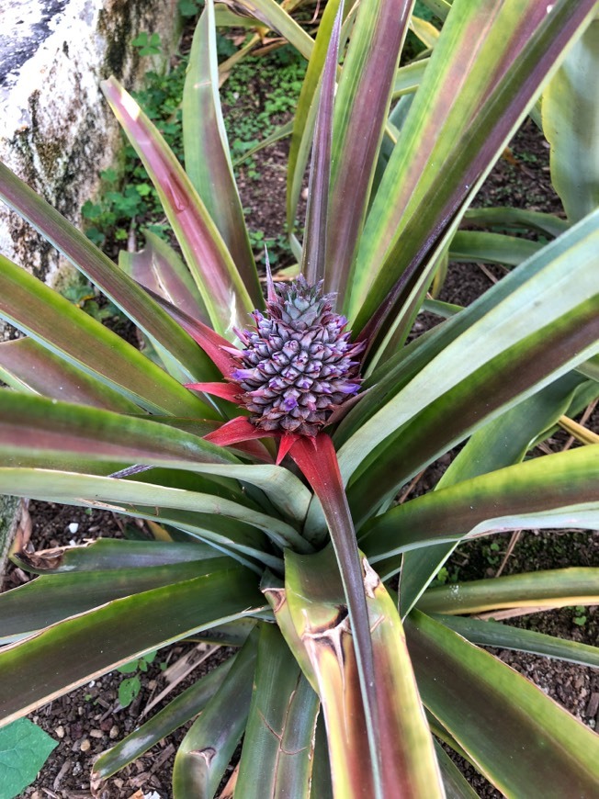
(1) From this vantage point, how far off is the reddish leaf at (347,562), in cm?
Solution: About 38.8 cm.
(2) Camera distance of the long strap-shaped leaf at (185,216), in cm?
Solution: About 57.3 cm.
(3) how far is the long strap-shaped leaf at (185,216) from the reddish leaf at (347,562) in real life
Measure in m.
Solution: About 0.293 m.
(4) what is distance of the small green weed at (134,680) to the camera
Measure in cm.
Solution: About 69.1 cm.
